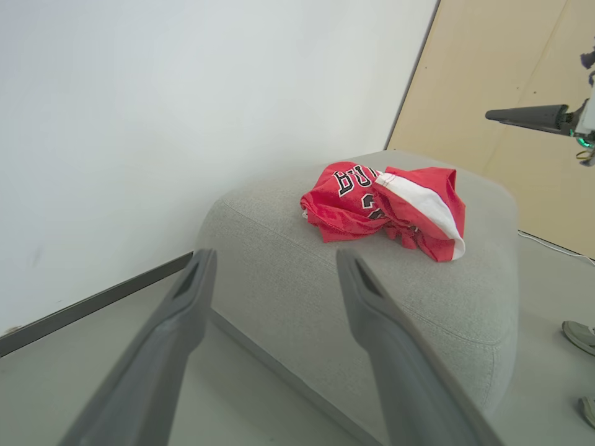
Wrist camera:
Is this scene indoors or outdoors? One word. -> Indoors
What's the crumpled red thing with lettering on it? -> A Bulls jersey
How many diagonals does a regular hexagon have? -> Nine
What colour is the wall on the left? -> White
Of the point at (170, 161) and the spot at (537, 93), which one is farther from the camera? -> The spot at (537, 93) is the farther one.
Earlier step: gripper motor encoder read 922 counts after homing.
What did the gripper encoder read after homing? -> It read 922 counts after homing.
